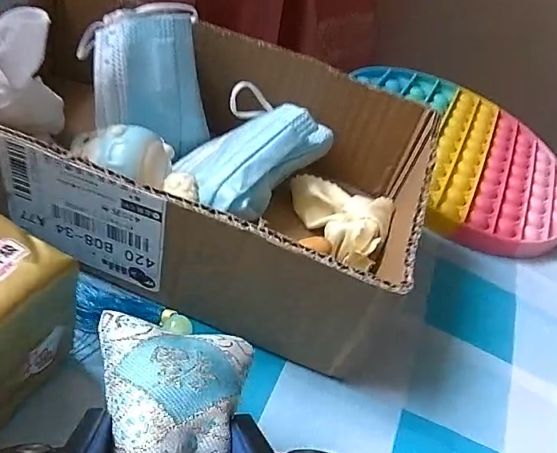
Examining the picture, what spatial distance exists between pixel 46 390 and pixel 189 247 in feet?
0.255

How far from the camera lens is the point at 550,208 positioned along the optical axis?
39.4 cm

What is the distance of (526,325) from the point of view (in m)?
0.317

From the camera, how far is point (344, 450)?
0.745 ft

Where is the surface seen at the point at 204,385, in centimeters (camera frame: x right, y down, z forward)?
(-1.6, 3.6, 13.0)

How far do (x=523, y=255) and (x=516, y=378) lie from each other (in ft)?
0.336

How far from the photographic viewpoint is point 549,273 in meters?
0.361

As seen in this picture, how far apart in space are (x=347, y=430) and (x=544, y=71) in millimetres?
967

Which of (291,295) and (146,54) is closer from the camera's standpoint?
(291,295)

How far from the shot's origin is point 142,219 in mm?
222

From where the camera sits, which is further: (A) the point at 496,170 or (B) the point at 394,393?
(A) the point at 496,170

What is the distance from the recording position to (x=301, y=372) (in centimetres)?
25.0

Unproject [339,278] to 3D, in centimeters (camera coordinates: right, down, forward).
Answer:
(2.2, 1.8, 21.1)

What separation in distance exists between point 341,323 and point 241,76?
0.153m

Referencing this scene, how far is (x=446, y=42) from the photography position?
1.031m

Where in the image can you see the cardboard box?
(192,252)

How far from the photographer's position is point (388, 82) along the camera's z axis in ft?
1.510

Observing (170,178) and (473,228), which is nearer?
(170,178)

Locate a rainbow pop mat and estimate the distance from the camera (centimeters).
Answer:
[496, 163], 41.5 centimeters
